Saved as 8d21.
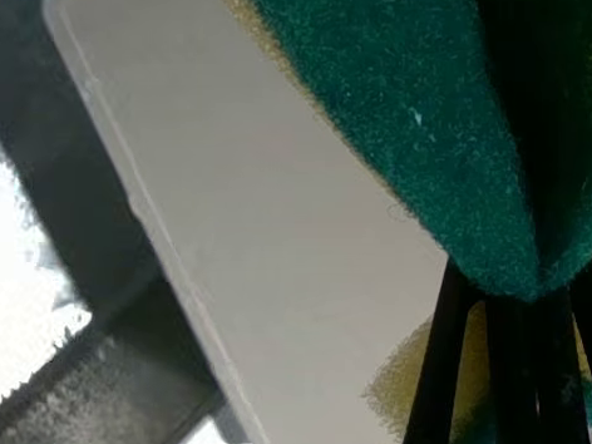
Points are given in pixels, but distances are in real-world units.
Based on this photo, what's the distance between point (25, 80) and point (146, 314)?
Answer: 0.182 m
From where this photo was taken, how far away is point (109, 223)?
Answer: 0.639 m
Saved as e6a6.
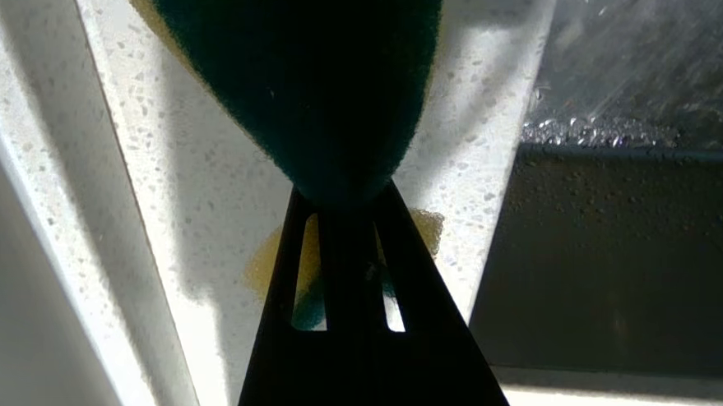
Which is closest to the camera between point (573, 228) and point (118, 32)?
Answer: point (118, 32)
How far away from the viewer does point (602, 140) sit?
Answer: 0.459 m
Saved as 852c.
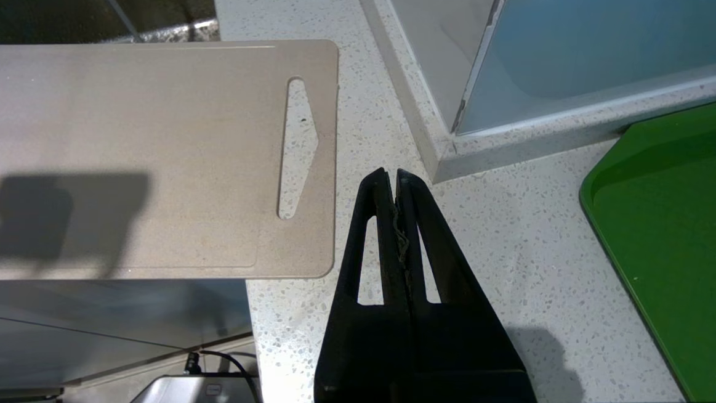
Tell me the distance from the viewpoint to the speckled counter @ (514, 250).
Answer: 0.326 m
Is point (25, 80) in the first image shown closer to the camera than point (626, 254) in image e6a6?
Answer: nope
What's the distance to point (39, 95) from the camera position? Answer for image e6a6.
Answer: 0.151 m
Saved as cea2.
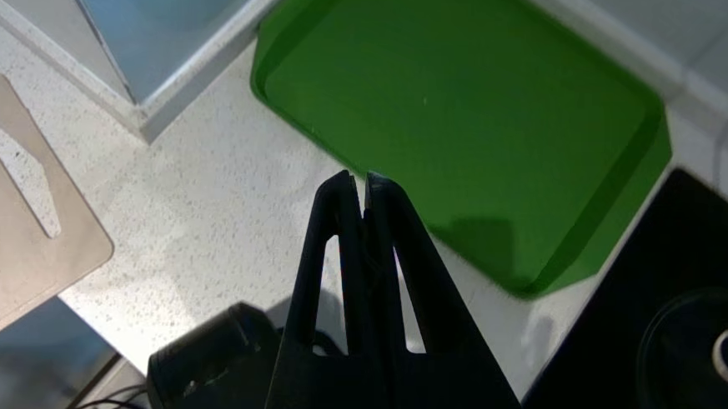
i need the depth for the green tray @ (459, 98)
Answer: 0.575 m
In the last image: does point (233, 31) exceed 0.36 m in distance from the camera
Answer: yep
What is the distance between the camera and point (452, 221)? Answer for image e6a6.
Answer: 0.229 m
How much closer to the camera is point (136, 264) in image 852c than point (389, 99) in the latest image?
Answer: 0.250 m
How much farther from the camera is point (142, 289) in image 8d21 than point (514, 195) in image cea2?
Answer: 0.085 m
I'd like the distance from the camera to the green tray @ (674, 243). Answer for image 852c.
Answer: 0.321 m
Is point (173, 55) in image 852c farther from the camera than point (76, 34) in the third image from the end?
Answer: yep
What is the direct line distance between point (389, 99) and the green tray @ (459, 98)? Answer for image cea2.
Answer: 0.073 m
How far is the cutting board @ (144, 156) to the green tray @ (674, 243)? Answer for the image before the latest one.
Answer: 0.462 m
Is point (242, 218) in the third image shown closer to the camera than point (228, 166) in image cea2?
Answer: yep
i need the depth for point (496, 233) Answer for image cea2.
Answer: 0.543 m
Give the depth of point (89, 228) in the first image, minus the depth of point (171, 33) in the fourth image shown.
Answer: 0.151 m
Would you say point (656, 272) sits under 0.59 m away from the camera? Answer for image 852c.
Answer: yep
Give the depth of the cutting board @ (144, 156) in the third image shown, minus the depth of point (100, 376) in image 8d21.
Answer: -0.253 m
